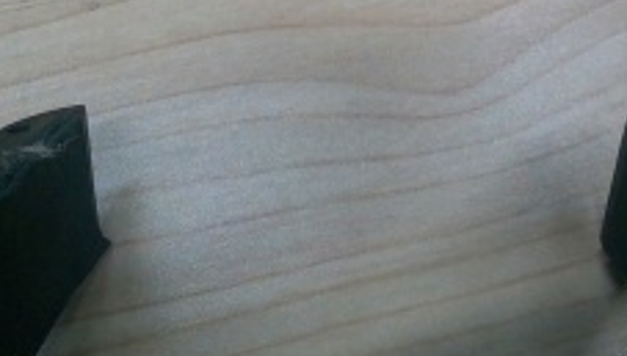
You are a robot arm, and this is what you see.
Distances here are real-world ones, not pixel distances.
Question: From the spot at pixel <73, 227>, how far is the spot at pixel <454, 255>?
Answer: 6.3cm.

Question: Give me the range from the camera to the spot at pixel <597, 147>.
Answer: 11.5cm.

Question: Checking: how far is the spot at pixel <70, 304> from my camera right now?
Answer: 10.3cm.

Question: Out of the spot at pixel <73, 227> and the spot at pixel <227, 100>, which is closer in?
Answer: The spot at pixel <73, 227>.

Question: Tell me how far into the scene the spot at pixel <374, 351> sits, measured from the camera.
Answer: 10.2cm.

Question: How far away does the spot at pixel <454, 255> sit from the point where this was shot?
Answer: 10.8cm.

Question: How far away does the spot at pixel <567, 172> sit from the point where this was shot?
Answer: 11.3cm.

